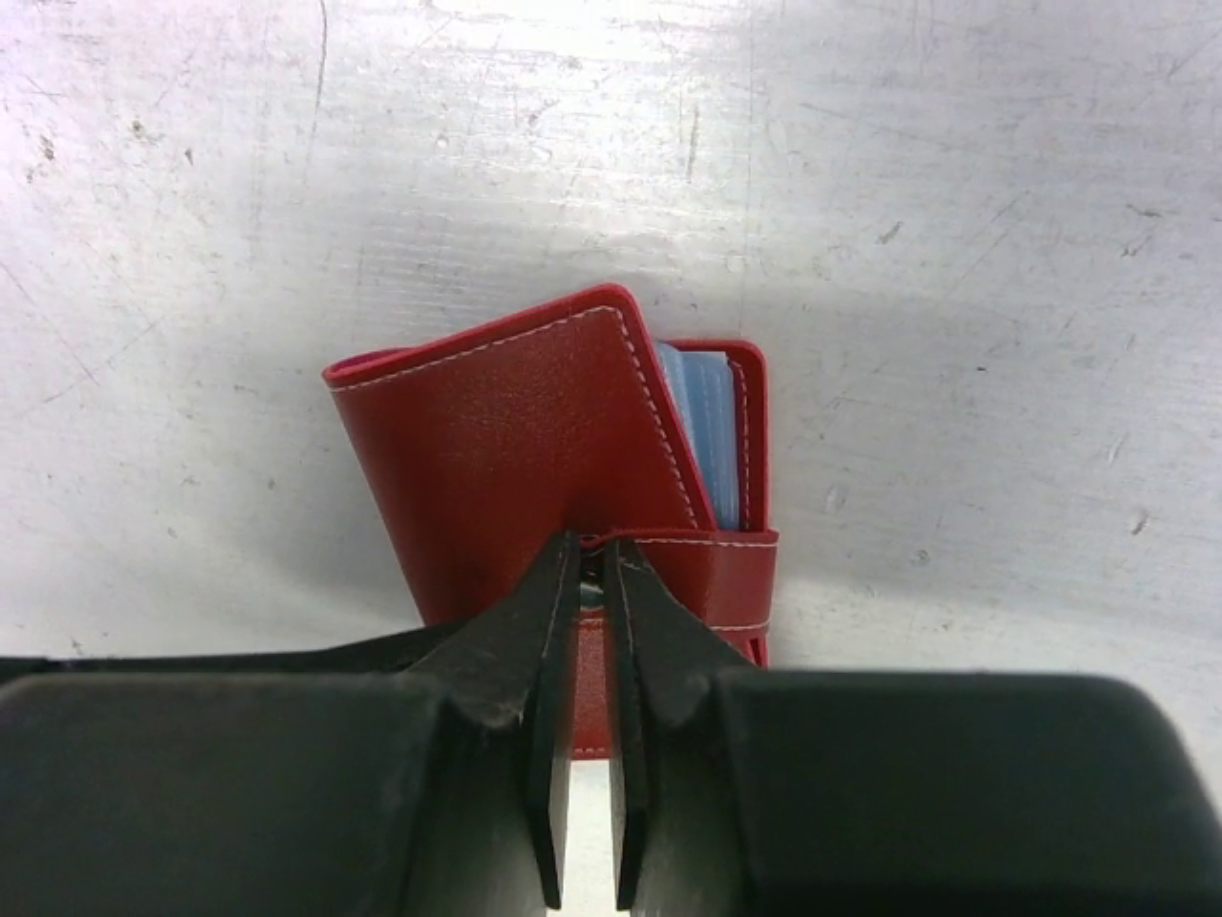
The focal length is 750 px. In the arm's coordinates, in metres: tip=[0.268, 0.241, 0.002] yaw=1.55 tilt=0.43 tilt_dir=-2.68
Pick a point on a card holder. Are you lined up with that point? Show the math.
Card holder: at (503, 434)
Going straight down, the gripper lands at: (607, 511)
Gap right in the image ≈ -0.017 m
Gap up in the image ≈ 0.024 m
Image right, in the arm's axes = (cos(yaw), sin(yaw)) = (cos(1.55), sin(1.55)) = (0.021, 1.000)
Image up, in the arm's axes = (-sin(yaw), cos(yaw)) = (-1.000, 0.021)
Move = gap right * image right + gap up * image up = -0.017 * (0.021, 1.000) + 0.024 * (-1.000, 0.021) = (-0.024, -0.016) m
Target = tip + move = (0.268, 0.241) + (-0.024, -0.016) = (0.244, 0.225) m
Distance to move = sqrt((-0.024)^2 + (-0.016)^2) = 0.029 m
Lined up (within 0.02 m)? 0.029 >= 0.02, so no
